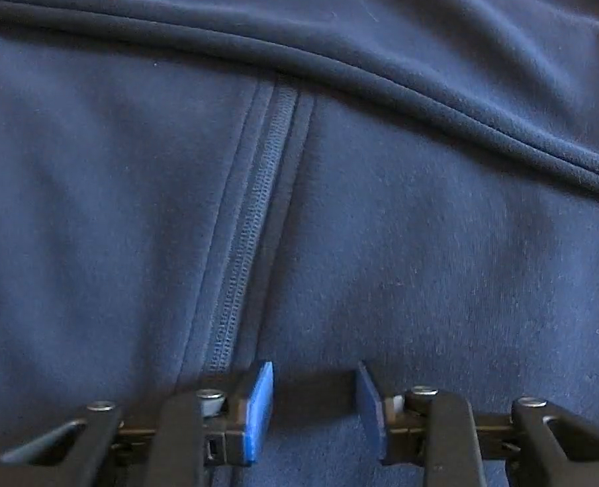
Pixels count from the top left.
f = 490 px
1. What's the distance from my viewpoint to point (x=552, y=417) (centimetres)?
8.1 cm
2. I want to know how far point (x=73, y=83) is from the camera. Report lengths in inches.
6.1 in
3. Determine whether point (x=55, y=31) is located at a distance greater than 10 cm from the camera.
yes
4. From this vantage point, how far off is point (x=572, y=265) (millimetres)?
143 mm
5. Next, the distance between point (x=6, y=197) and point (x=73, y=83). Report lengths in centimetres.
4.6 cm
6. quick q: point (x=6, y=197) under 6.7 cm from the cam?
no
